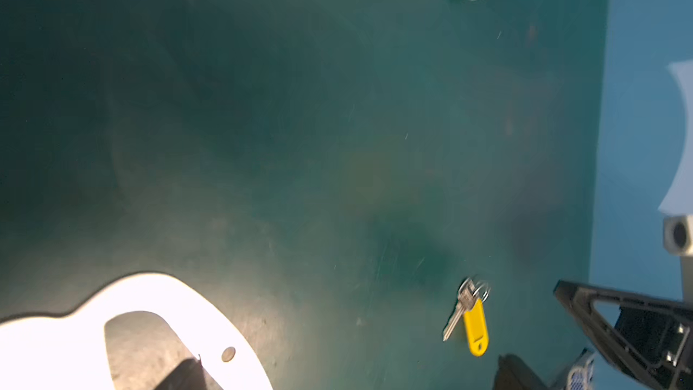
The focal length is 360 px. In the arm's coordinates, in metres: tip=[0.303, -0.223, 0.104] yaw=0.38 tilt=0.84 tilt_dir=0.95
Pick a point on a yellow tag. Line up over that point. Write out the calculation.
Yellow tag: at (477, 335)
Going straight down, the gripper lands at: (197, 284)
Error right in the picture ≈ 0.259 m
Error up in the picture ≈ -0.108 m
Picture right, in the arm's axes = (cos(yaw), sin(yaw)) = (cos(0.38), sin(0.38)) = (0.929, 0.371)
Picture up, in the arm's axes = (-sin(yaw), cos(yaw)) = (-0.371, 0.929)
Move = error right × picture right + error up × picture up = 0.259 × (0.929, 0.371) + (-0.108) × (-0.371, 0.929) = (0.281, -0.004) m
Target = tip + move = (0.303, -0.223) + (0.281, -0.004) = (0.584, -0.227) m
Length of the move = √(0.281² + (-0.004)²) = 0.281 m
Lined up to begin with (within 0.02 m)? 0.281 ≥ 0.02, so no
